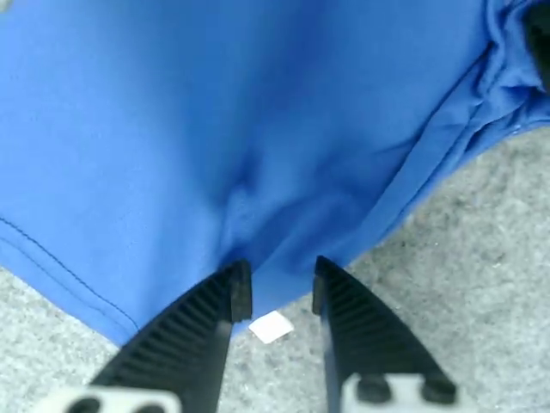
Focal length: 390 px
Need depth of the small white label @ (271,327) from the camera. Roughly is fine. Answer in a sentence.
The picture puts the small white label @ (271,327) at a depth of 18 cm.
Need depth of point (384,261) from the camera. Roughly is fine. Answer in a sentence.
The picture puts point (384,261) at a depth of 17 cm.
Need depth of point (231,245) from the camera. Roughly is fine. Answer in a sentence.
The picture puts point (231,245) at a depth of 15 cm.
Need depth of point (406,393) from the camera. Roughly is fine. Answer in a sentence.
The picture puts point (406,393) at a depth of 7 cm.
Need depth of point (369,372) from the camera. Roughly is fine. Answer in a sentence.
The picture puts point (369,372) at a depth of 8 cm.
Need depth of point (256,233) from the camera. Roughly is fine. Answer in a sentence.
The picture puts point (256,233) at a depth of 15 cm.
